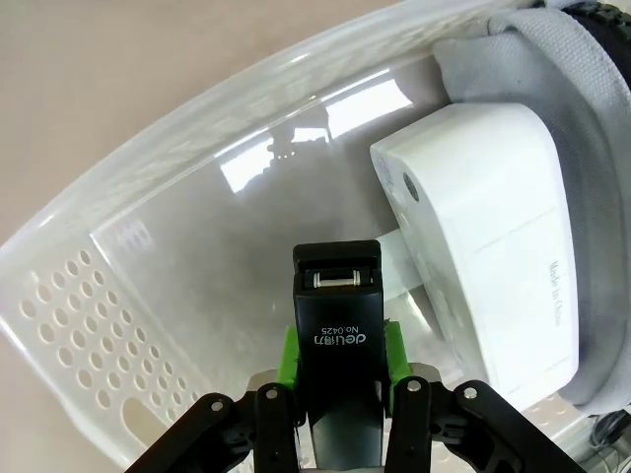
Q: Calculate the distance from pixel (213, 320) to the point at pixel (552, 59). Give it in meters.
A: 0.185 meters.
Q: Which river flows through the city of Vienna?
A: The Danube flows through Vienna.
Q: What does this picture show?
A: A gripper with green fingertips holds a black Deli stapler over a translucent white plastic basket that contains a white rounded block-like object and some grey fabric.
